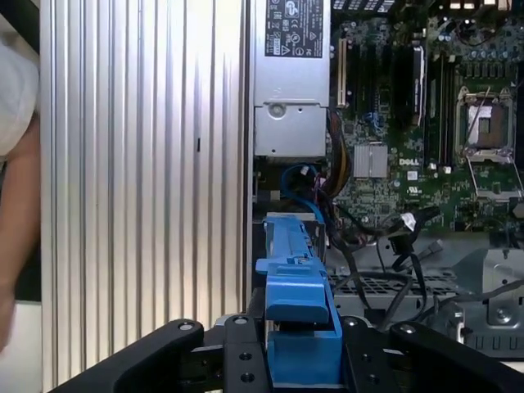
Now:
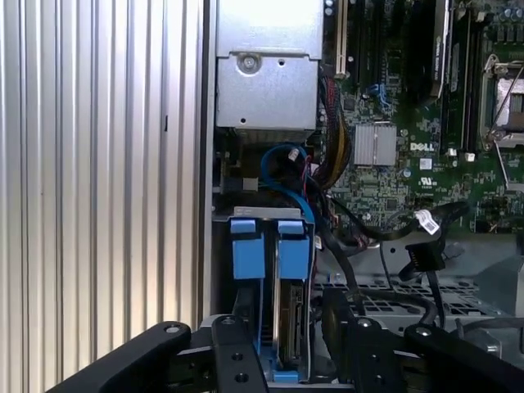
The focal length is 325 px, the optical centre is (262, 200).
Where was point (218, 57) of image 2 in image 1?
[255, 106]
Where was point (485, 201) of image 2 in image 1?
[462, 205]
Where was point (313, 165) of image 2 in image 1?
[321, 179]
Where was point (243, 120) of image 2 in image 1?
[273, 151]
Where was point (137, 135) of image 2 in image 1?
[175, 155]
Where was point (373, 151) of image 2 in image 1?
[369, 166]
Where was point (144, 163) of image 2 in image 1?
[181, 178]
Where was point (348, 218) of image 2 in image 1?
[350, 220]
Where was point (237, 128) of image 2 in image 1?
[268, 156]
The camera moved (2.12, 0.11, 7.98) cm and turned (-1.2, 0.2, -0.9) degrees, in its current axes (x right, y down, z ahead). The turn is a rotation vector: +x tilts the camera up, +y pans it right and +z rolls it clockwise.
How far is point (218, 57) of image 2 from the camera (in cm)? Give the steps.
Same point in image 1: (255, 106)
Lens distortion: small
Corrected for the turn = (255, 106) rotated by (1.2, -0.2, 0.9) degrees = (255, 98)
Disparity in y = 98 - 57 = 41 px
Pixels from centre = 98 - 200 = -102 px
Depth = (focal length × move down - pixels from centre × move ahead) / disparity = (325 × 0.11 - (-102) × 7.98) / 41 = (35.75 - (-813.96)) / 41 = 849.71 / 41 = 20.7 cm
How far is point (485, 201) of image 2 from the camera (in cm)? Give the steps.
Same point in image 1: (462, 205)
Lens distortion: small
Corrected for the turn = (462, 205) rotated by (1.2, -0.2, 0.9) degrees = (460, 201)
Disparity in x = 460 - 485 = -25 px
Pixels from centre = 460 - 262 = 198 px
Depth = (focal length × move right - pixels from centre × move ahead) / disparity = (325 × 2.12 - 198 × 7.98) / (-25) = (689 - 1580.04) / (-25) = -891.04 / (-25) = 35.6 cm
